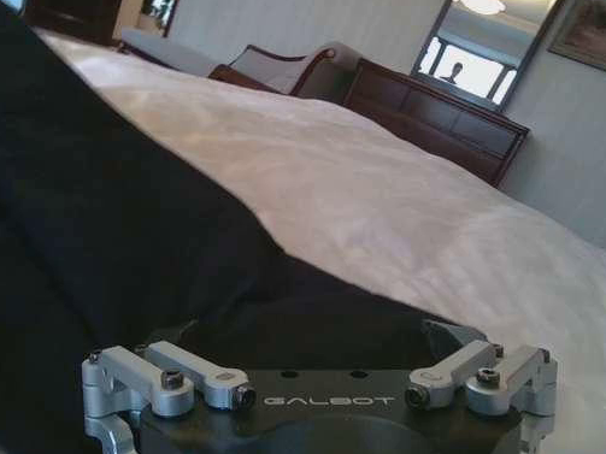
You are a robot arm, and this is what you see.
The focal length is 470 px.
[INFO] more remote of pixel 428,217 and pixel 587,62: pixel 587,62
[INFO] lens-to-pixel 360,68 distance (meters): 3.1
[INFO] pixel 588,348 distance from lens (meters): 0.5
